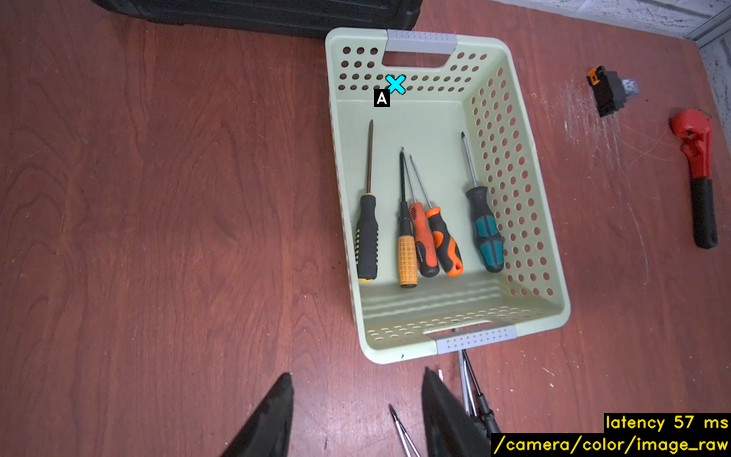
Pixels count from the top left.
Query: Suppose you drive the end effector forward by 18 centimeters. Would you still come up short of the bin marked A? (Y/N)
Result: Y
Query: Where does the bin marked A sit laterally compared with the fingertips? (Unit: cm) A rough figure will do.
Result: right 5 centimeters
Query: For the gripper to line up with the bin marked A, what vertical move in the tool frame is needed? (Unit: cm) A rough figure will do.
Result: up 10 centimeters
